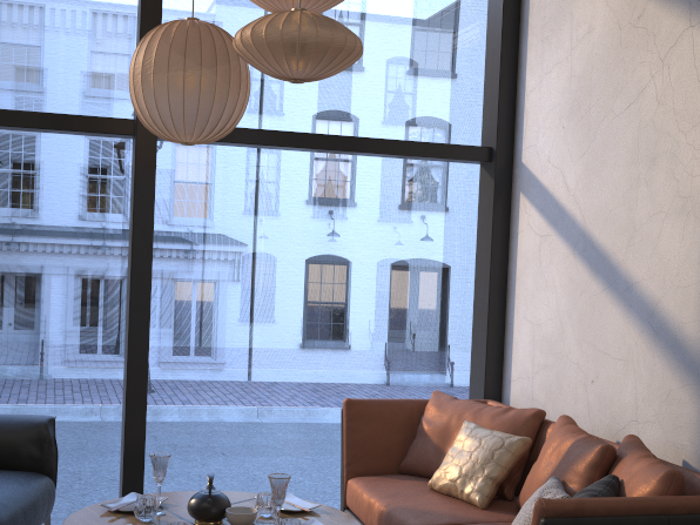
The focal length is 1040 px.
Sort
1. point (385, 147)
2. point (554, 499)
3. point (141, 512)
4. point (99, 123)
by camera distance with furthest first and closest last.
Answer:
point (385, 147) → point (99, 123) → point (141, 512) → point (554, 499)

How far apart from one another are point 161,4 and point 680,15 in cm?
234

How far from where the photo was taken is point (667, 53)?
407 centimetres

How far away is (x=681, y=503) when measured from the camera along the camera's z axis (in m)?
3.16

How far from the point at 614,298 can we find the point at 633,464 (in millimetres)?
993

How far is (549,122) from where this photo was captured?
502 centimetres

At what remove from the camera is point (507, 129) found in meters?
5.38

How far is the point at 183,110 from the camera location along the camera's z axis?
3861 millimetres

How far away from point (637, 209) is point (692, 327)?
61cm

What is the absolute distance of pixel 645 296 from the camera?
163 inches

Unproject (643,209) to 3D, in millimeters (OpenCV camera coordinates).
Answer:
(1175, -211, 4185)

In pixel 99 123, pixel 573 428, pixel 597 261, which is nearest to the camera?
pixel 573 428

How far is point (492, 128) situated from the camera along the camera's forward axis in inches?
213

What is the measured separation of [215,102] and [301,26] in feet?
1.71

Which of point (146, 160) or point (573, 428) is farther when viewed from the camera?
point (146, 160)

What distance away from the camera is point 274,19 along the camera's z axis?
359cm

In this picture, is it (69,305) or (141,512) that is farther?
(69,305)

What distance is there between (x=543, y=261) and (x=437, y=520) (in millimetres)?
1471

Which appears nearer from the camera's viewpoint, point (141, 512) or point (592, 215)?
point (141, 512)

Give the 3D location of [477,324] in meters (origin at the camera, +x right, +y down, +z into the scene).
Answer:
(0.67, 0.33, 5.50)

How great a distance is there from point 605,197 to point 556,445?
110cm

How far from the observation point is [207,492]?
383 cm

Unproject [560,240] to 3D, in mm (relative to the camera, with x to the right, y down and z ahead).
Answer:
(980, -103, 4850)
